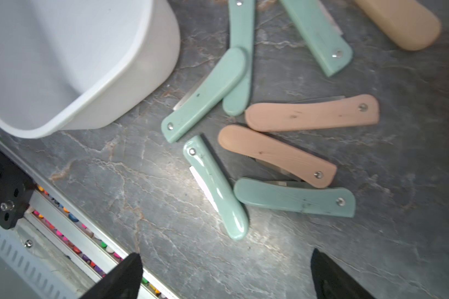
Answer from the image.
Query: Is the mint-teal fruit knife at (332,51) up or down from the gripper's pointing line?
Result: Up.
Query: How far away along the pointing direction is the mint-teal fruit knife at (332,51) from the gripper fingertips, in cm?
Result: 9.5 cm forward.
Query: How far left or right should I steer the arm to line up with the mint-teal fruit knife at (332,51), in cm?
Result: 8.0 cm to the right.
